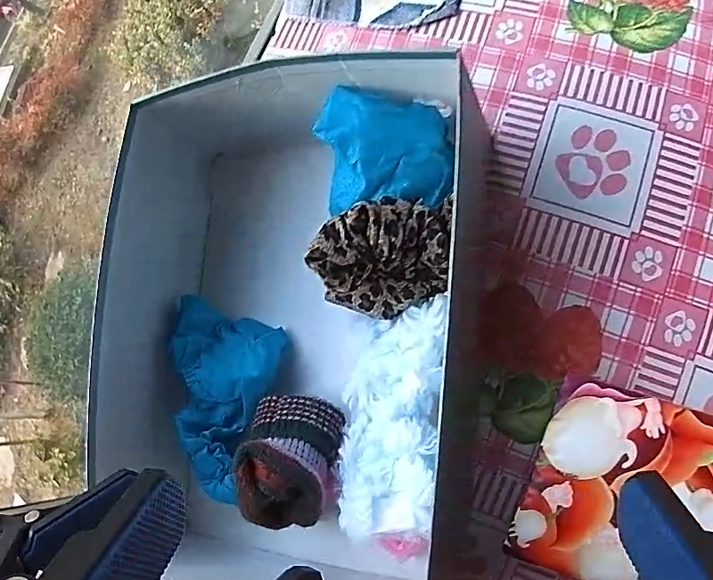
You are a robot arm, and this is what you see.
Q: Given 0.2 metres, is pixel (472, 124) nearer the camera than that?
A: no
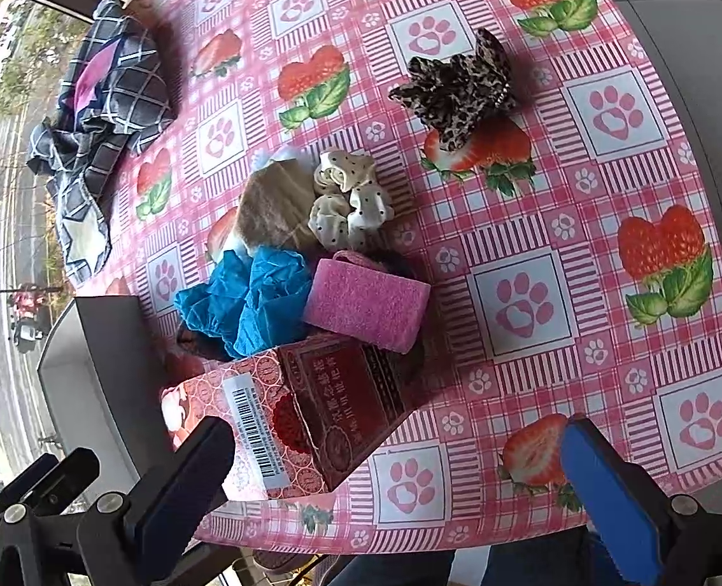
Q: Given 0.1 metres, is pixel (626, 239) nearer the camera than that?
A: no
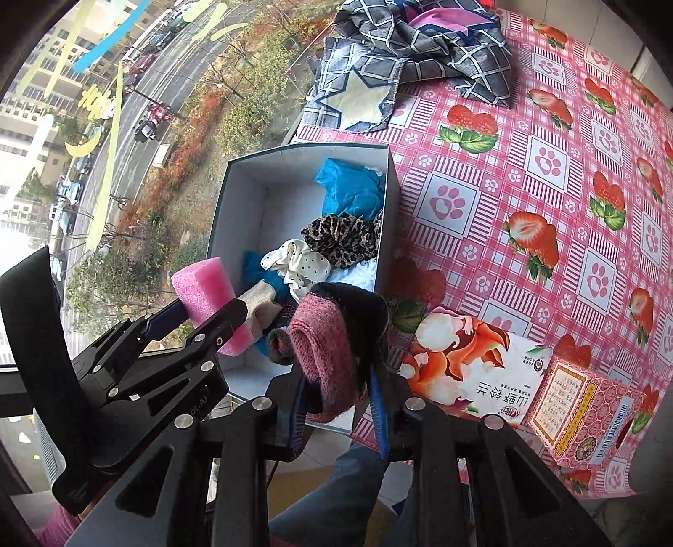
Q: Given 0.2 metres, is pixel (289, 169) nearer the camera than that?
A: no
